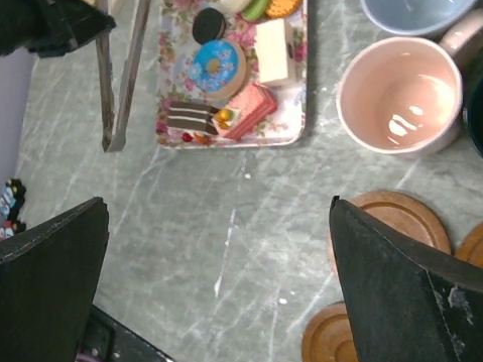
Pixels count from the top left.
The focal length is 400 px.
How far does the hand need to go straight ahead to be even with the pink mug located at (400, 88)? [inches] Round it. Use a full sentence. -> The approach depth from the fingertips to the pink mug located at (400, 88) is about 8 in.
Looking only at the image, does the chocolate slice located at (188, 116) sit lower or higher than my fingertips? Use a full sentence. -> The chocolate slice located at (188, 116) is higher in the image.
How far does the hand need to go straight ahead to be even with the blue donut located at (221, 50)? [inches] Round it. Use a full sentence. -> The approach depth from the fingertips to the blue donut located at (221, 50) is about 12 in.
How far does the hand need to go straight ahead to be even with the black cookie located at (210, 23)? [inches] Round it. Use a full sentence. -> The approach depth from the fingertips to the black cookie located at (210, 23) is about 14 in.
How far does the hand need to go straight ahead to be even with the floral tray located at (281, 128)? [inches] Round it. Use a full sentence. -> The approach depth from the fingertips to the floral tray located at (281, 128) is about 9 in.
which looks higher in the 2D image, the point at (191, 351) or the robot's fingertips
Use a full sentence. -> In the 2D image, the robot's fingertips appear higher than the point at (191, 351).
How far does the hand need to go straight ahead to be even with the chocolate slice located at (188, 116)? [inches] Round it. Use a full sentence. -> The approach depth from the fingertips to the chocolate slice located at (188, 116) is about 10 in.
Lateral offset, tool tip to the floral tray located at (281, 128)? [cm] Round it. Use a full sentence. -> Compared with the fingertips, the floral tray located at (281, 128) sits off to the side by 6 cm to the right.
